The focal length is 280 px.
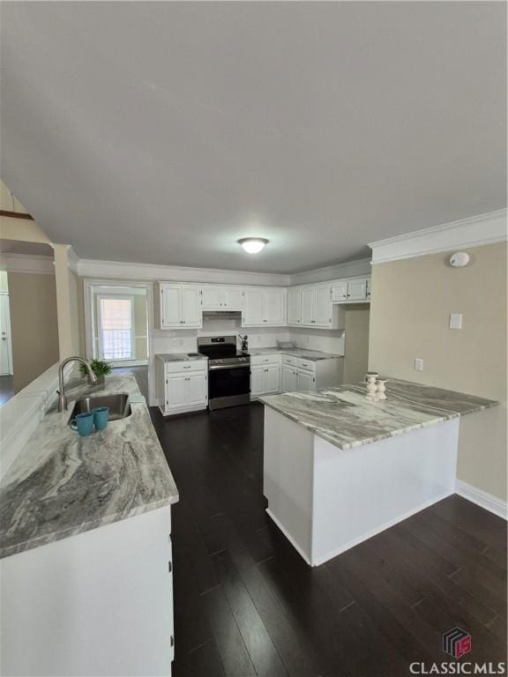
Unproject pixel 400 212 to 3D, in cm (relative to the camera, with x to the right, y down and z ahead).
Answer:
(120, -104, 228)

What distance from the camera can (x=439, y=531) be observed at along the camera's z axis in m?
2.13

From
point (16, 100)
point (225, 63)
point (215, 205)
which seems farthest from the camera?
point (215, 205)

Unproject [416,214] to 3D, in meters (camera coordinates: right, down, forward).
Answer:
(1.37, -1.04, 2.34)

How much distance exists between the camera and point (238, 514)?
2291 mm

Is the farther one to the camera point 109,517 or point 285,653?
point 285,653

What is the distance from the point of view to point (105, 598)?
998 millimetres

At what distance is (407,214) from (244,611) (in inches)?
117

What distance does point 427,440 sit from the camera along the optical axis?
2.33 meters

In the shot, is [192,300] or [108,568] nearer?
[108,568]

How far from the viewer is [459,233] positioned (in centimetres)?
251

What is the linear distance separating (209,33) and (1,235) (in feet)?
10.4

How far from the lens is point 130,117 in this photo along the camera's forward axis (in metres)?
1.20

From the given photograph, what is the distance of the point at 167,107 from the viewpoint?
1.14m

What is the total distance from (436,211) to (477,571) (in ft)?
8.44

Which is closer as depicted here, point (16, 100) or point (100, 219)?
point (16, 100)

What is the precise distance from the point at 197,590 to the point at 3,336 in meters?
7.80

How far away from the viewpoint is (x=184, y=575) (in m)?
1.75

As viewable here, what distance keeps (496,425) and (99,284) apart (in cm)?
516

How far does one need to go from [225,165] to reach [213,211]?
72cm

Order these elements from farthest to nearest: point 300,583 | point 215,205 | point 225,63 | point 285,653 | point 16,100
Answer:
point 215,205, point 300,583, point 285,653, point 16,100, point 225,63

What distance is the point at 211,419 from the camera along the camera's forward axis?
14.3 feet

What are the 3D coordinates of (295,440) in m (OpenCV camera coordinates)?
(0.29, 0.71, 1.94)
